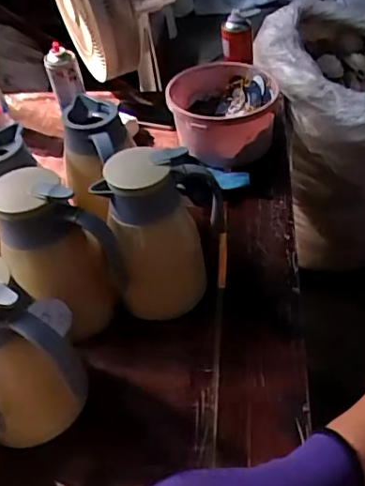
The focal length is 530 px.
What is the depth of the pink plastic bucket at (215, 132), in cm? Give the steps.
Edges: (164, 97), (279, 97)
Physical span ≈ 24.4 cm
Apparent span = 279 - 164 = 115 px
Depth = focal length * physical span / apparent span = 530 * 24.4 / 115 = 112.5 cm
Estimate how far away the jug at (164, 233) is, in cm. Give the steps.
Edges: (151, 147), (151, 320)
Physical span ≈ 25.0 cm
Apparent span = 320 - 147 = 173 px
Depth = focal length * physical span / apparent span = 530 * 25.0 / 173 = 76.6 cm
